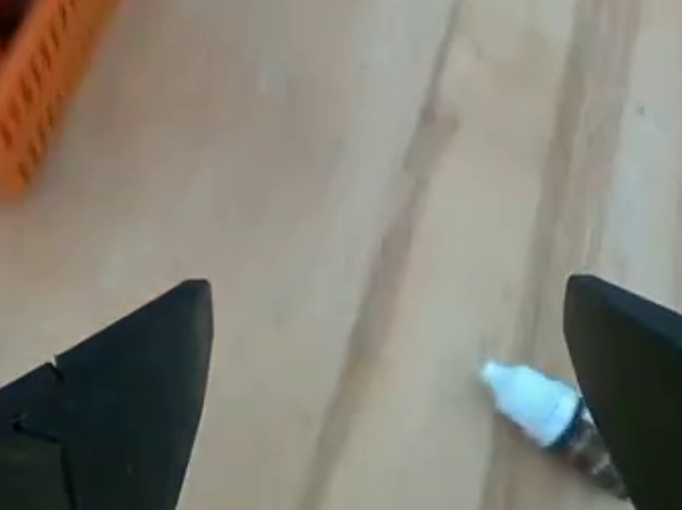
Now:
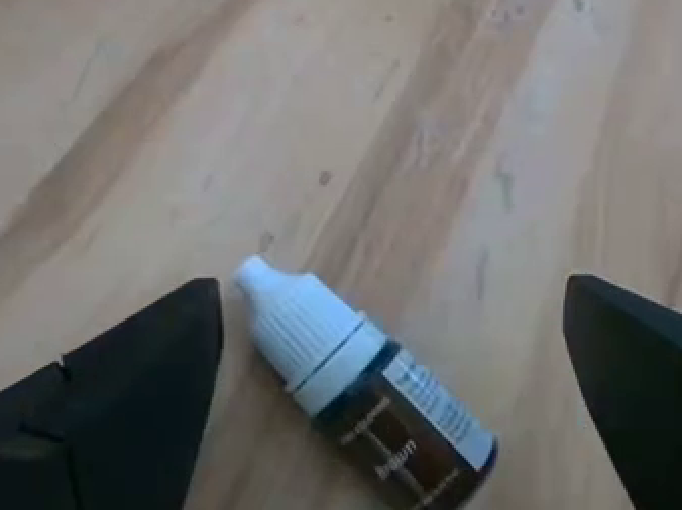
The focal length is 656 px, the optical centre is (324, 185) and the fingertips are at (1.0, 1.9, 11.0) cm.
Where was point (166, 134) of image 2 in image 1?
[409, 292]
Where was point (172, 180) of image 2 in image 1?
[420, 317]
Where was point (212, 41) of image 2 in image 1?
[413, 216]
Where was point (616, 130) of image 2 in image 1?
out of view
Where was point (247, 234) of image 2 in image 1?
[473, 345]
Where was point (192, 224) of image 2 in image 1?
[442, 346]
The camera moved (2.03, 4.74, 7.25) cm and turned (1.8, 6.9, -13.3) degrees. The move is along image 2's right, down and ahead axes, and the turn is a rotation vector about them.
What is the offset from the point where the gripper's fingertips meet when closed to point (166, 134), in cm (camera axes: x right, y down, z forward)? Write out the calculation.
Match in image 1: (409, 292)
Lens distortion: small
Without the rotation = (409, 292) rotated by (-1.8, -6.9, 13.3) degrees = (301, 320)
Parallax in y = 320 - 134 = 186 px
Pixels from centre = 320 - 185 = 135 px
Depth = (focal length · move down - pixels from centre · move ahead) / parallax = (656 · 4.74 - 135 · 7.25) / 186 = (3109.44 - 978.75) / 186 = 2130.69 / 186 = 11.5 cm
Right of the camera = (x - centre x) · depth / focal length = (166 - 324) · 11.5 / 656 = -2.8 cm
Down from the camera = (y - centre y) · depth / focal length = (134 - 185) · 11.5 / 656 = -0.9 cm
From the fingertips = (right, down, depth) - fingertips = (-2.8, -0.9, 11.5) - (1.0, 1.9, 11.0) = (-3.8, -2.8, 0.5) cm
Is that point where the fingertips would close? no
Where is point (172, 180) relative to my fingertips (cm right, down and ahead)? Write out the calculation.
Match in image 1: (420, 317)
Lens distortion: small
Without the rotation = (420, 317) rotated by (-1.8, -6.9, 13.3) degrees = (306, 347)
Parallax in y = 347 - 180 = 167 px
Pixels from centre = 347 - 185 = 162 px
Depth = (focal length · move down - pixels from centre · move ahead) / parallax = (656 · 4.74 - 162 · 7.25) / 167 = (3109.44 - 1174.5) / 167 = 1934.94 / 167 = 11.6 cm
Right of the camera = (x - centre x) · depth / focal length = (172 - 324) · 11.6 / 656 = -2.7 cm
Down from the camera = (y - centre y) · depth / focal length = (180 - 185) · 11.6 / 656 = -0.1 cm
From the fingertips = (right, down, depth) - fingertips = (-2.7, -0.1, 11.6) - (1.0, 1.9, 11.0) = (-3.7, -2.0, 0.6) cm
Is that point where the fingertips would close? maybe
